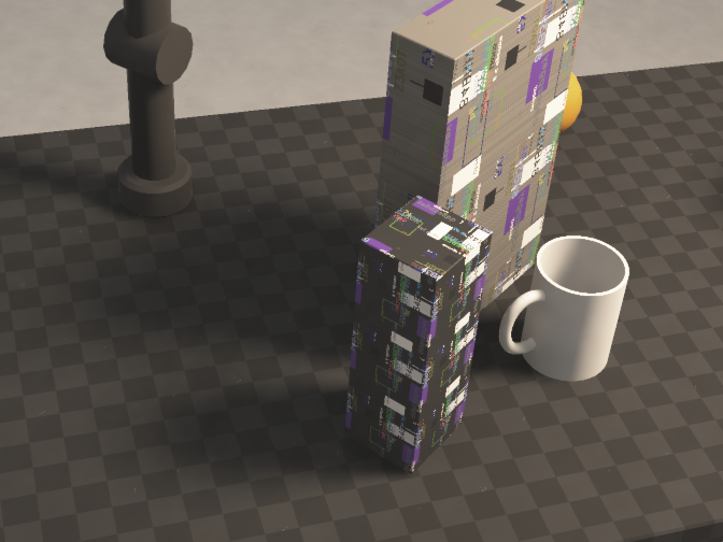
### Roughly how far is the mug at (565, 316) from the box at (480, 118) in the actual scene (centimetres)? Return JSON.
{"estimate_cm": 18.5}

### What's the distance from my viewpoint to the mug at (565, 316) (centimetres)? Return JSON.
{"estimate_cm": 106.7}

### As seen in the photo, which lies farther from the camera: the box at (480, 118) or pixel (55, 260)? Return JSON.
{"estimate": "pixel (55, 260)"}

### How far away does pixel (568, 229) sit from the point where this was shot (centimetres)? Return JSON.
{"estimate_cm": 126.9}

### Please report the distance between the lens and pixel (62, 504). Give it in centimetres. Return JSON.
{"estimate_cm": 98.1}

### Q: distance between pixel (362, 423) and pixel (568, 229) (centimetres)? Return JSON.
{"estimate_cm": 34.9}

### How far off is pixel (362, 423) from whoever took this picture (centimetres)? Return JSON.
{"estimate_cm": 102.8}

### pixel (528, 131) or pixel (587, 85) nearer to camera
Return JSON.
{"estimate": "pixel (528, 131)"}

